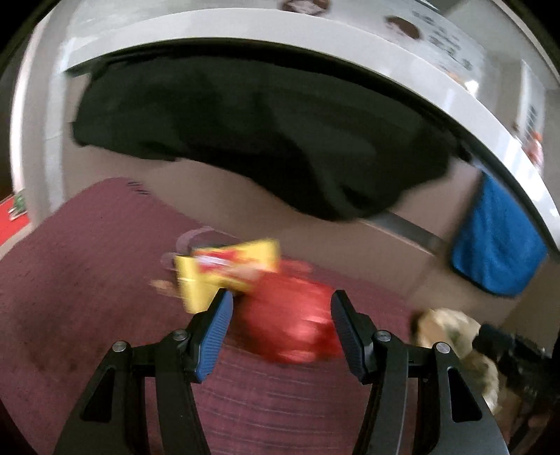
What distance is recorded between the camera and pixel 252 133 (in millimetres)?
228

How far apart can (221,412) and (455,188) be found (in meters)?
0.387

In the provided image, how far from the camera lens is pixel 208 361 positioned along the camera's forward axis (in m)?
0.071

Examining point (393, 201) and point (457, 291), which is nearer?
point (393, 201)

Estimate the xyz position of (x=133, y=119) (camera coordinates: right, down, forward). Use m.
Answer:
(-0.239, -0.190, 0.250)

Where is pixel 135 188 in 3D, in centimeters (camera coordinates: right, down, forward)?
(-26.3, -8.6, 31.8)

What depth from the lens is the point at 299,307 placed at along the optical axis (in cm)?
16.8

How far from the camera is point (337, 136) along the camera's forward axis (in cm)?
21.1

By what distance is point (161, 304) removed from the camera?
0.198 meters

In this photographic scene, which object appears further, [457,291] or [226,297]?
[457,291]

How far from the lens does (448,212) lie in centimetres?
25.1

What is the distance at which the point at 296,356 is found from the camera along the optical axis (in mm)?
161

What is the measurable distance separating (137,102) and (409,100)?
394 mm

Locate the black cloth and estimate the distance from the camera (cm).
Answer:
(262, 139), 22.7 cm

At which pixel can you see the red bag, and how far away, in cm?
(290, 322), 16.3 cm

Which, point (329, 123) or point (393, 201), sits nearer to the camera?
point (329, 123)

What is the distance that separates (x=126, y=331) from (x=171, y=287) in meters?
0.079

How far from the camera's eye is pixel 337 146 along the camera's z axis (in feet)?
0.699

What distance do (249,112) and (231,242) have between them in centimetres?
18.9
